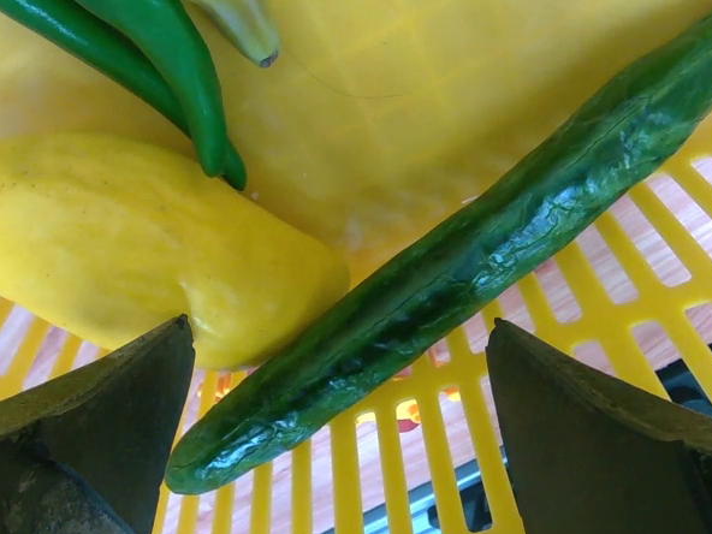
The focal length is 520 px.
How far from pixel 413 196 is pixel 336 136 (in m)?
0.038

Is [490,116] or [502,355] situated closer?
[502,355]

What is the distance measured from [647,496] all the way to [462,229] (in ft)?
0.312

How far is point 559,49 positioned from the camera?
16.5 centimetres

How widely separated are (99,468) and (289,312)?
7.8 centimetres

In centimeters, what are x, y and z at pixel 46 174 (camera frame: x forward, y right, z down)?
(13.6, -8.3, -2.5)

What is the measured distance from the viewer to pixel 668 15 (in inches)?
6.29

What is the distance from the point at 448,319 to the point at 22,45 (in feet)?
0.487

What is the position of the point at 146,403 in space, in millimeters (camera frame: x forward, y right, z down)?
(109, -45, 29)

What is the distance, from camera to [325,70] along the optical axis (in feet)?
0.544

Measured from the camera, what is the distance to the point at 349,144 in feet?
0.603

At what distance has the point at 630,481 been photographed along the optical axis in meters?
0.076

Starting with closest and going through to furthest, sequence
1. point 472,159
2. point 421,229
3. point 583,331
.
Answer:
point 583,331
point 472,159
point 421,229

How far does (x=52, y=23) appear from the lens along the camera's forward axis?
0.421ft

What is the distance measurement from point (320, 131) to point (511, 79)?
6.6 cm

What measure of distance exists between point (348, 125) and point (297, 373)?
0.085m

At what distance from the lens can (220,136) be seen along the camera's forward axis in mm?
148

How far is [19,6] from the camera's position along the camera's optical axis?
0.124 metres

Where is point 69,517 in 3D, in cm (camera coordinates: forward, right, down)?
(7.9, -4.4, 3.9)

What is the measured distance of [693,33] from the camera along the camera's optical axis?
0.145m

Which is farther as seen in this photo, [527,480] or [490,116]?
[490,116]

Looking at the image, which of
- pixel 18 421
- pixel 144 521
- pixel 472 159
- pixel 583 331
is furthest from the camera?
pixel 472 159

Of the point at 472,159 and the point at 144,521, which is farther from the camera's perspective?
the point at 472,159
